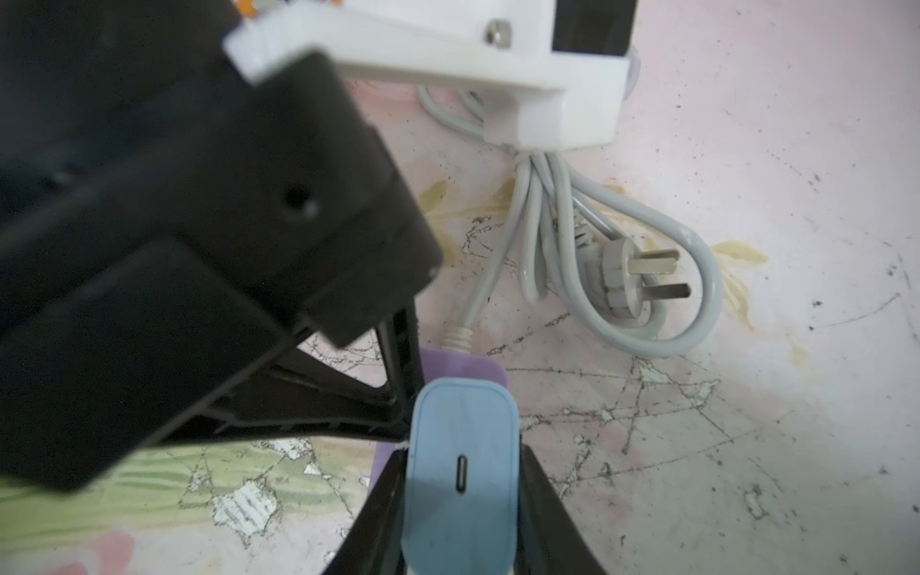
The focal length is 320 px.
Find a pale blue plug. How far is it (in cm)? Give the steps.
Position in the image: (460, 463)
Opposite edges: (406, 474), (518, 479)
Size in pixels = √((518 − 406)² + (479 − 474)²) = 112 px
Actual size ≈ 2.8 cm
Depth = focal length × actual size ÷ size in pixels = 320 × 2.8 ÷ 112 = 8.0 cm
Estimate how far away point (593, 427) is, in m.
0.152
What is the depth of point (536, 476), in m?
0.078
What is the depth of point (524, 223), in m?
0.178
